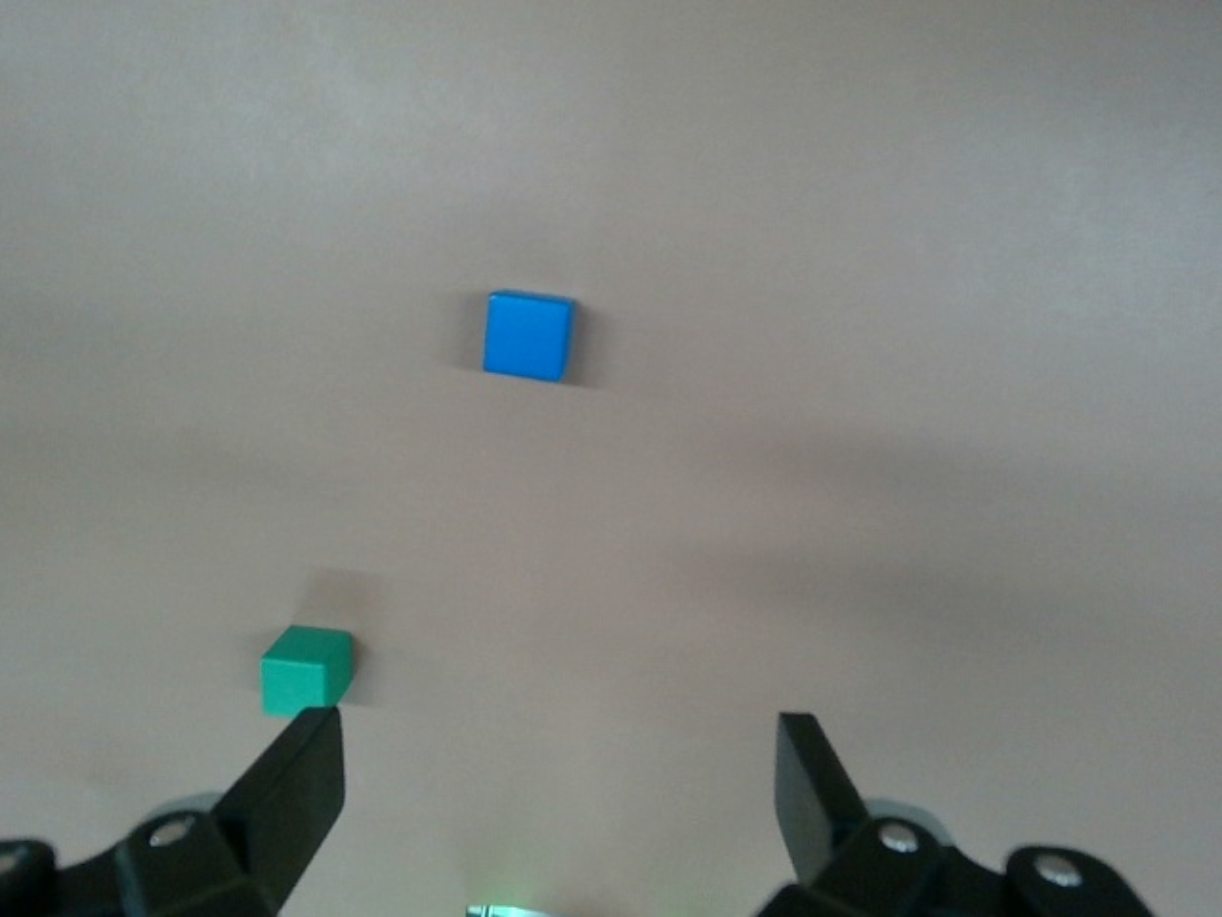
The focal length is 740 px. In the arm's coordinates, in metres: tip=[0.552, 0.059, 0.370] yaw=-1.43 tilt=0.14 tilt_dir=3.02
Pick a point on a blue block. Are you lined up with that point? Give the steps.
Blue block: at (527, 333)
Where the gripper would land: (614, 416)
Error right in the picture ≈ -0.054 m
Error up in the picture ≈ 0.062 m
Picture right, in the arm's axes = (cos(yaw), sin(yaw)) = (cos(-1.43), sin(-1.43)) = (0.140, -0.990)
Picture up, in the arm's axes = (-sin(yaw), cos(yaw)) = (0.990, 0.140)
Move = error right · picture right + error up · picture up = -0.054 · (0.140, -0.990) + 0.062 · (0.990, 0.140) = (0.054, 0.062) m
New position = tip + move = (0.552, 0.059) + (0.054, 0.062) = (0.606, 0.121) m
Length of the move = √(0.054² + 0.062²) = 0.082 m
Lined up (within 0.02 m)? 0.082 ≥ 0.02, so no
